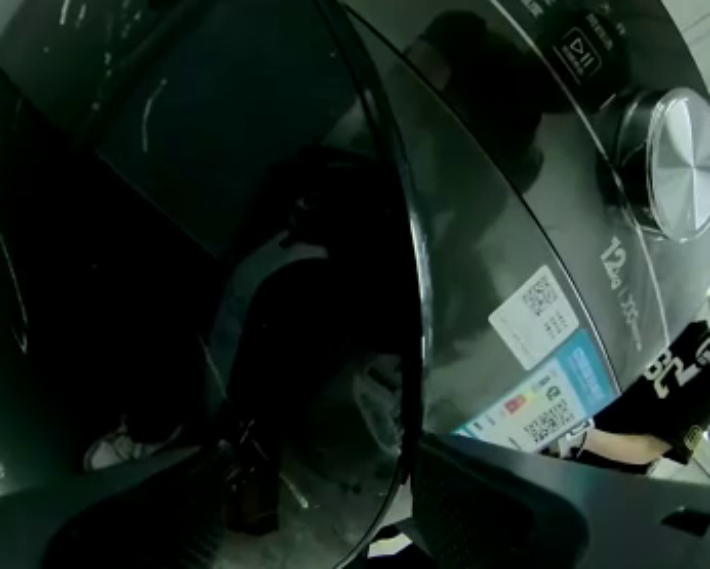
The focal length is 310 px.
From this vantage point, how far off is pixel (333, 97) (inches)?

3.9 in.

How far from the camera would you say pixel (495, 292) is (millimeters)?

120 mm.

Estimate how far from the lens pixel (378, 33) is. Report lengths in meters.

0.091 m.

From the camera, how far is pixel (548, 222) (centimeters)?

11.2 cm.

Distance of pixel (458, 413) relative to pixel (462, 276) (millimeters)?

67 mm.

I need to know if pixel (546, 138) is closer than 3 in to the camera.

No.

